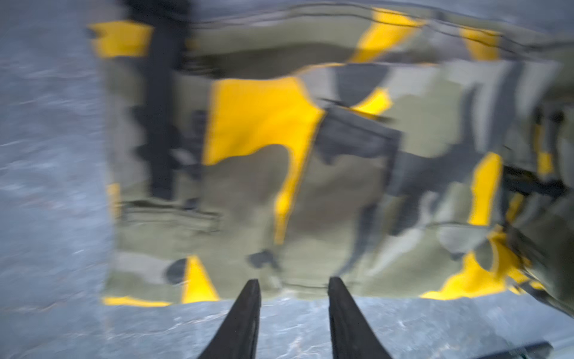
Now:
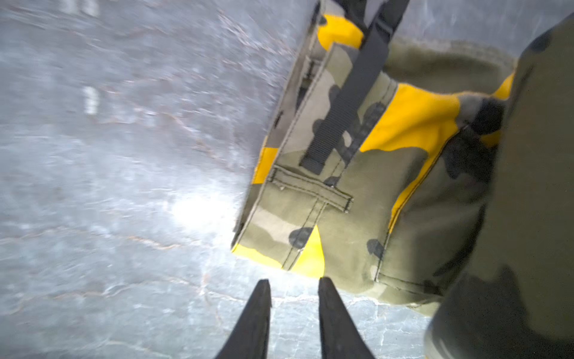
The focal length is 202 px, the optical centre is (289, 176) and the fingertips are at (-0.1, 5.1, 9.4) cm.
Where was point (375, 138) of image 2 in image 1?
[218, 147]
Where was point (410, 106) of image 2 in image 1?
[237, 103]
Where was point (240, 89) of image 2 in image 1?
[49, 129]
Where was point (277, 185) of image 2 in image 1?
[131, 223]
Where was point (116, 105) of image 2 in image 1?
out of view
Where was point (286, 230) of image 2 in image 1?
[158, 268]
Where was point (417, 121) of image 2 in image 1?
[258, 115]
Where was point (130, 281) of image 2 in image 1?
[24, 347]
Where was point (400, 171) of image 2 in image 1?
[267, 173]
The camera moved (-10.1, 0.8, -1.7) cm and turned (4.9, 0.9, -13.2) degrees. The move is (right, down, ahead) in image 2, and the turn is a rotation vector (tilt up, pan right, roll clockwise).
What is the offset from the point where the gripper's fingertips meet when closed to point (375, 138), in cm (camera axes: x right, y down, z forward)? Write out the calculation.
Same point in image 1: (218, 147)
Lens distortion: small
With the camera's turn undone = (218, 147) rotated by (-4.9, -0.9, 13.2) degrees = (222, 149)
Disparity in x = 222 - 375 = -153 px
Pixels from centre = 222 - 289 = -67 px
Depth = (focal length * move right - pixels from centre * move ahead) / disparity = (202 * (-10.1) - (-67) * (-1.7)) / (-153) = (-2040.2 - 113.9) / (-153) = -2154.1 / (-153) = 14.1 cm
Right of the camera ~ 6.0 cm
Down from the camera ~ -2.5 cm
From the fingertips = (right, down, depth) - fingertips = (6.0, -2.5, 14.1) - (-0.1, 5.1, 9.4) = (6.1, -7.6, 4.7) cm
Between the fingers? no
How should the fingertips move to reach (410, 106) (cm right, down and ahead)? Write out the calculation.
Same point in image 1: (237, 103)
Lens distortion: small
With the camera's turn undone = (237, 103) rotated by (-4.9, -0.9, 13.2) degrees = (251, 112)
Disparity in x = 251 - 410 = -159 px
Pixels from centre = 251 - 289 = -38 px
Depth = (focal length * move right - pixels from centre * move ahead) / disparity = (202 * (-10.1) - (-38) * (-1.7)) / (-159) = (-2040.2 - 64.6) / (-159) = -2104.8 / (-159) = 13.2 cm
Right of the camera ~ 7.9 cm
Down from the camera ~ -4.3 cm
From the fingertips = (right, down, depth) - fingertips = (7.9, -4.3, 13.2) - (-0.1, 5.1, 9.4) = (8.0, -9.4, 3.8) cm
Between the fingers? no
